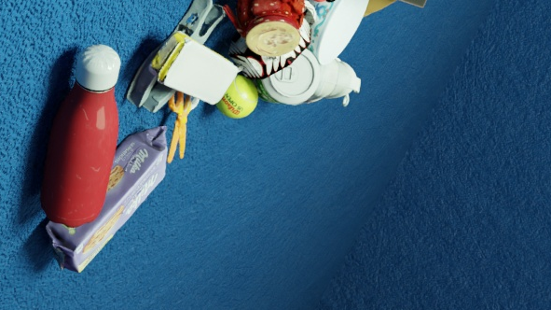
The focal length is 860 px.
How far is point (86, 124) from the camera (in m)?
0.896
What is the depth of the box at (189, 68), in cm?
107.6
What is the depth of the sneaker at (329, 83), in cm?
142.6
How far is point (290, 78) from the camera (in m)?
1.249
